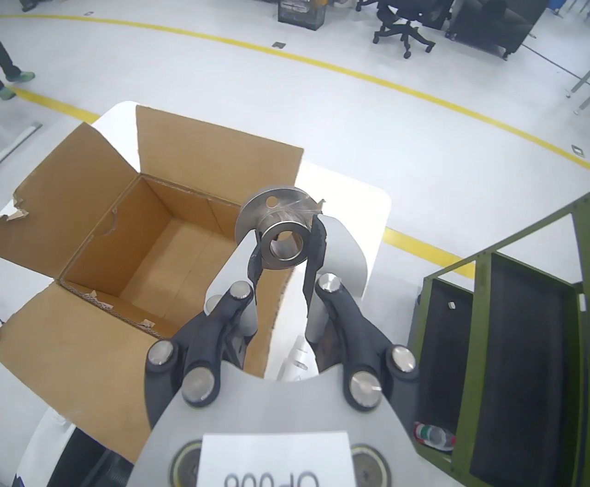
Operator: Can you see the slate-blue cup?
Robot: no
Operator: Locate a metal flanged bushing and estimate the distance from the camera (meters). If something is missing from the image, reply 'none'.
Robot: column 272, row 209, 0.130 metres
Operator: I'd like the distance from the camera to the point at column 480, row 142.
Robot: 1.407 metres
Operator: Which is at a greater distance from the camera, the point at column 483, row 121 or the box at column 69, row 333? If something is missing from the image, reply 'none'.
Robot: the point at column 483, row 121
